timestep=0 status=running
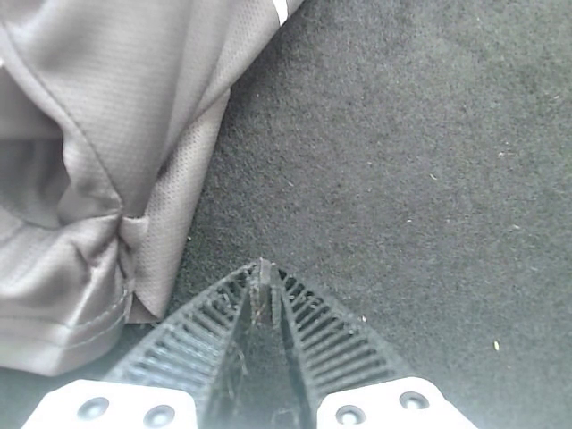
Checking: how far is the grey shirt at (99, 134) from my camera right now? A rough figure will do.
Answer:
about 116mm
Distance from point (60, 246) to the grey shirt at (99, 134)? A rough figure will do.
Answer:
about 38mm
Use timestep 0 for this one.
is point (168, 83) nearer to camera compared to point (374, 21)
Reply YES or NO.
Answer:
YES
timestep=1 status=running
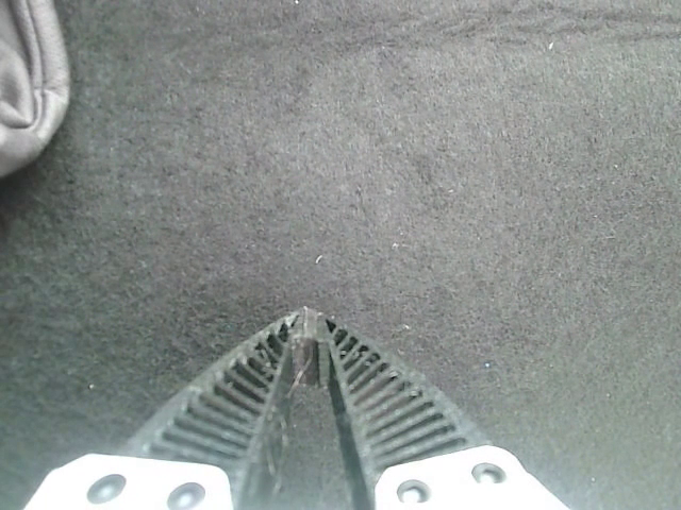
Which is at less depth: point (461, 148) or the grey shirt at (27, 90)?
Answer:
the grey shirt at (27, 90)
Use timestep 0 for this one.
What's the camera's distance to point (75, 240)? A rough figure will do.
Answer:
about 129mm
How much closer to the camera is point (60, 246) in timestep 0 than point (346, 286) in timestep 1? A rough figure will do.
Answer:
42mm
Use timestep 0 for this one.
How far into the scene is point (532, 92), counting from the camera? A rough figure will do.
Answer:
about 161mm
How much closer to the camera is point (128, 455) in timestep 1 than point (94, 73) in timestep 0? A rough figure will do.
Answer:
32mm
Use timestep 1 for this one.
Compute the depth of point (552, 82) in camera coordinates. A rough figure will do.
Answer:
about 204mm
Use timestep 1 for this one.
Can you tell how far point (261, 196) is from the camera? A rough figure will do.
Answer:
about 170mm
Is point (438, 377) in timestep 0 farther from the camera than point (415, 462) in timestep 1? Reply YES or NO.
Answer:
YES
